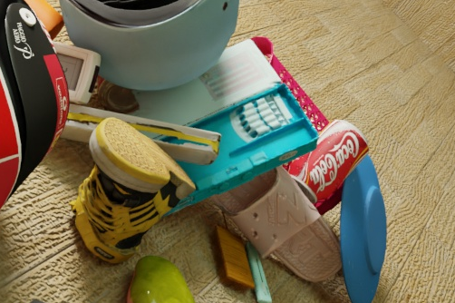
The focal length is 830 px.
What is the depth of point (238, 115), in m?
1.003
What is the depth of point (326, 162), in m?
1.055
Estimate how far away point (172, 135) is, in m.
0.927
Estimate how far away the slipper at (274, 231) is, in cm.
105.6
